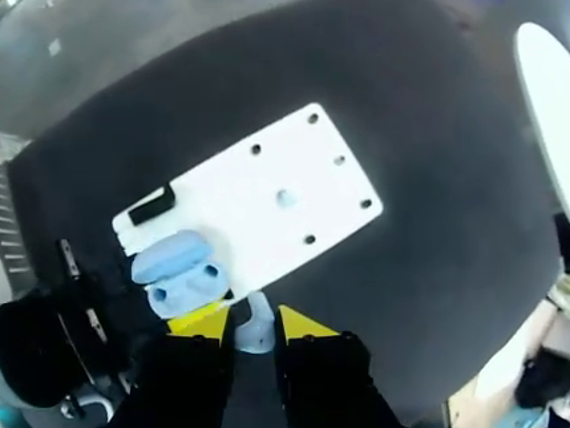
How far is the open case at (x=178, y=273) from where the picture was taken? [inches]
Roughly 5.7 inches

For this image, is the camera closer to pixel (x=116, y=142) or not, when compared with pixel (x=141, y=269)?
No

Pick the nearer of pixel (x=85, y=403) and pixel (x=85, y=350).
Pixel (x=85, y=350)

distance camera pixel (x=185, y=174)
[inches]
Roughly 12.3 inches

